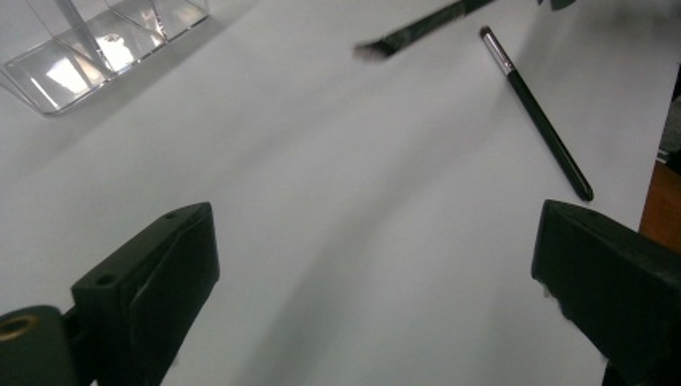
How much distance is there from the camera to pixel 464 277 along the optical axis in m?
0.172

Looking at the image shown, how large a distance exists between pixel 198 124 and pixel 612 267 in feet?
0.654

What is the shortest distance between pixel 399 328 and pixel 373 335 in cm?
1.2

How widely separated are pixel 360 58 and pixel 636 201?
193 mm

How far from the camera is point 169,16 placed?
22.1 centimetres

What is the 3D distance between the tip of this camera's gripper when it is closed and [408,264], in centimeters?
7.0

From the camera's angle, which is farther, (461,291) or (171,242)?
(461,291)

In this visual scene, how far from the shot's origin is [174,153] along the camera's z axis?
0.191 m

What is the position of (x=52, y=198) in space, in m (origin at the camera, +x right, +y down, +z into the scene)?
(-0.143, 0.003, 0.171)

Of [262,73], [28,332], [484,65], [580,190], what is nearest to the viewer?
[28,332]

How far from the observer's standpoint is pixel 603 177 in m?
0.210

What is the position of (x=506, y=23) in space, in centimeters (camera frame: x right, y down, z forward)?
(13.4, -13.8, 28.1)

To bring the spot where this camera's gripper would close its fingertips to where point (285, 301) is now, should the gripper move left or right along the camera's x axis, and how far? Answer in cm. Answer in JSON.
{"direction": "left", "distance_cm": 3.5}

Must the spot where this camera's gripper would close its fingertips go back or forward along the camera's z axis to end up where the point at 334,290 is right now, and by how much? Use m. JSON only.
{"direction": "forward", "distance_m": 0.050}

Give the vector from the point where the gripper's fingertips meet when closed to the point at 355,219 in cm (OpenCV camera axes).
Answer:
(-0.2, 0.6, 6.9)

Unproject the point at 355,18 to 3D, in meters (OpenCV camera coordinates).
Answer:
(0.011, -0.134, 0.266)

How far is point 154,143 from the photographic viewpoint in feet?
0.633

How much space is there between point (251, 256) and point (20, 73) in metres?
0.175

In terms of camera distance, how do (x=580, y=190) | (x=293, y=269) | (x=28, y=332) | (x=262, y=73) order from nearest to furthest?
(x=28, y=332) < (x=293, y=269) < (x=580, y=190) < (x=262, y=73)

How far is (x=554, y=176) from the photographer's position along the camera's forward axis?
0.208m

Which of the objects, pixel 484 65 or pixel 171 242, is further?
pixel 484 65

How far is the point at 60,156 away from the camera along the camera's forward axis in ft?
0.601

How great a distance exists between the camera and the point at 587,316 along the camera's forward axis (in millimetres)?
75

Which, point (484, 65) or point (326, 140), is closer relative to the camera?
point (326, 140)

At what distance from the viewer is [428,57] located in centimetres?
25.1

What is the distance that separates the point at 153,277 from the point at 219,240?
107 mm

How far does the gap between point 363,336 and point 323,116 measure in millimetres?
128
